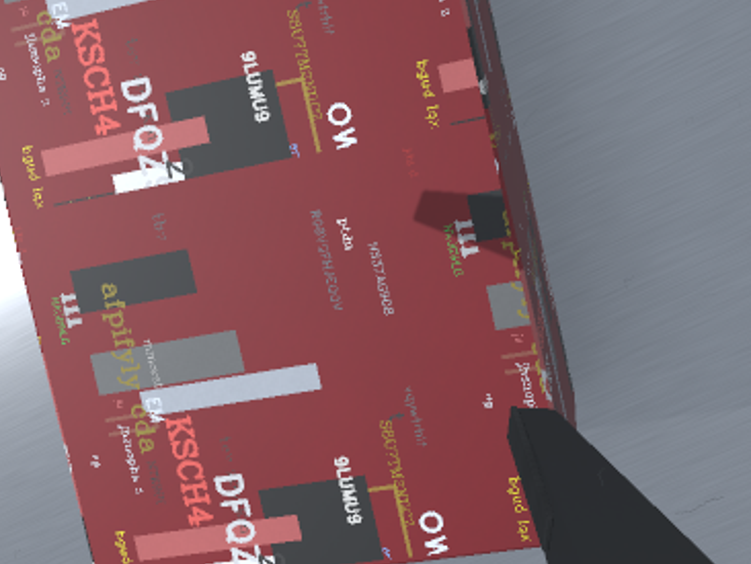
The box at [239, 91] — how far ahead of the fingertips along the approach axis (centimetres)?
I'd say 8.7 cm.
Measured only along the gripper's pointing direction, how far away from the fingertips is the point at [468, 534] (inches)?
Approximately 2.0 in.
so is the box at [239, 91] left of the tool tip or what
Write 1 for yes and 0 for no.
0
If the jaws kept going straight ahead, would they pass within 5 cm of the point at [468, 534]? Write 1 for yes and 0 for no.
0
